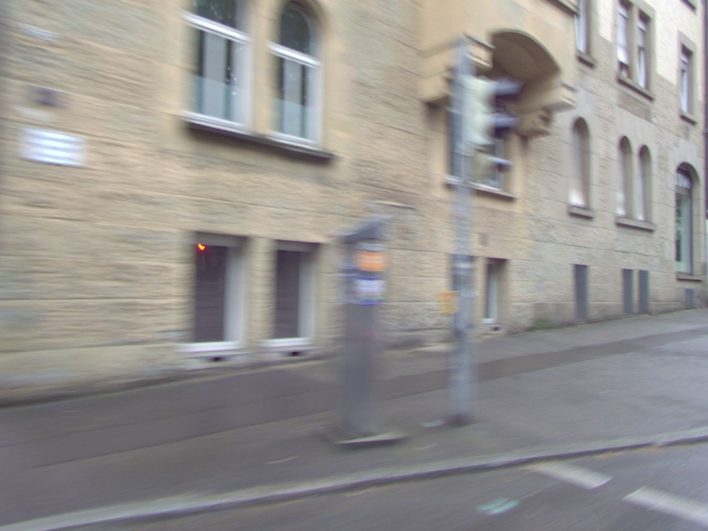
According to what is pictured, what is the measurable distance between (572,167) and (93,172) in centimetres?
992

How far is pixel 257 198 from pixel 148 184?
1.37 m

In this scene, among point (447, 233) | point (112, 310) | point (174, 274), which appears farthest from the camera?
point (447, 233)

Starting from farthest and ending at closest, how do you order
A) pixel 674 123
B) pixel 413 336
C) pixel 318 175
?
pixel 674 123
pixel 413 336
pixel 318 175

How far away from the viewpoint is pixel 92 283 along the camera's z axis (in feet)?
18.1

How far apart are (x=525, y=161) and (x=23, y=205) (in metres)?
8.66

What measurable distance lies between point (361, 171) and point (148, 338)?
371 cm

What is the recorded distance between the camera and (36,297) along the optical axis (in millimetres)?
5177

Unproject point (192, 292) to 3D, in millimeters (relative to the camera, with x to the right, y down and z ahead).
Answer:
(-1982, 319, 6862)

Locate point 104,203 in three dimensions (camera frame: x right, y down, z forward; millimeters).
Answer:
(-2531, -599, 5626)

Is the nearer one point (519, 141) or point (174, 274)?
point (174, 274)

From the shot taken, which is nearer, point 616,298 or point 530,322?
point 530,322

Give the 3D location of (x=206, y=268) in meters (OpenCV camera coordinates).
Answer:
(-1.85, 0.03, 6.99)

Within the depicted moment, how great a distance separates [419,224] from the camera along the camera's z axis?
28.8 ft

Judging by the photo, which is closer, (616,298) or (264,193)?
(264,193)

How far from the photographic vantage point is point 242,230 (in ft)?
21.9

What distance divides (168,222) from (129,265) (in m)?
0.62

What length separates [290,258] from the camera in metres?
7.82

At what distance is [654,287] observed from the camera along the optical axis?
14.7 meters

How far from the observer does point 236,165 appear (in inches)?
261

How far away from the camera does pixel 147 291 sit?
5.88m

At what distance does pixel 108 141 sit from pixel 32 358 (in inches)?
85.3

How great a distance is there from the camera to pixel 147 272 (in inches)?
233
